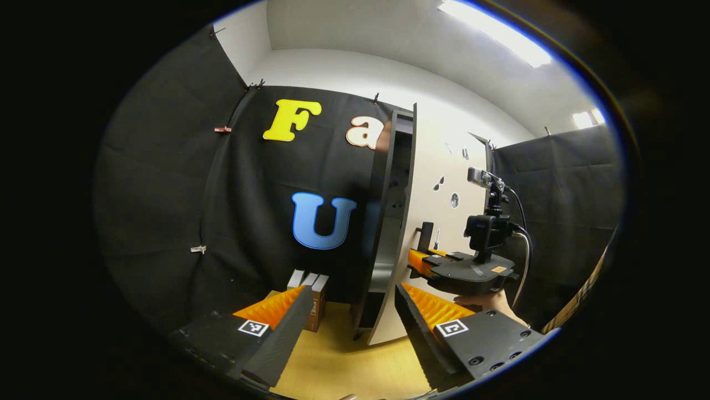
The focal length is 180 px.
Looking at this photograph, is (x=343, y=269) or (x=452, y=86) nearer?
(x=343, y=269)

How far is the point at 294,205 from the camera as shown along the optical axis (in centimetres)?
86.3

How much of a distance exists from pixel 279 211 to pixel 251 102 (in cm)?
80.4

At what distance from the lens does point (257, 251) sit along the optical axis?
2.655 feet

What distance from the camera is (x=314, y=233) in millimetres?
871

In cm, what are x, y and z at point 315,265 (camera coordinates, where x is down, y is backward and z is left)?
(37.3, -87.0, 19.9)

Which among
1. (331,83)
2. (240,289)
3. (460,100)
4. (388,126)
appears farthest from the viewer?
(460,100)

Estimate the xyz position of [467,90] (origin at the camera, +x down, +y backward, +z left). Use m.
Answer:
(-1.549, -1.388, -1.386)

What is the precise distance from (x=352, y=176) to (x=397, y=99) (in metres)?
0.817

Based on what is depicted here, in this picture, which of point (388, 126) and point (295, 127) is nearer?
point (388, 126)

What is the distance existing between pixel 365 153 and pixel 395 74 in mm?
1056

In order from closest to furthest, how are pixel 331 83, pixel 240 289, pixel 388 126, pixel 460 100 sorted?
pixel 388 126
pixel 240 289
pixel 331 83
pixel 460 100

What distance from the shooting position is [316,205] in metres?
0.877

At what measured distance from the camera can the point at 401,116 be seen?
1.703 feet

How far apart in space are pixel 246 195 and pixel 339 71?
1.208 meters

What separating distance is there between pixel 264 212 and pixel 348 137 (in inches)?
25.26

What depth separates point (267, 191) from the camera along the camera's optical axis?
0.836 m

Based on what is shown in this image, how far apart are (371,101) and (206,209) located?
125.6 cm

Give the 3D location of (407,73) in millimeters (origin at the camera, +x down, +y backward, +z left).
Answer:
(-1419, -1212, -524)

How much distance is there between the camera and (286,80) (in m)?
0.906

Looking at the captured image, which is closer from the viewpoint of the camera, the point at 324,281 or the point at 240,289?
the point at 324,281

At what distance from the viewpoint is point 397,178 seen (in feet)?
2.660

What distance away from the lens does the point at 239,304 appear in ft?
2.436
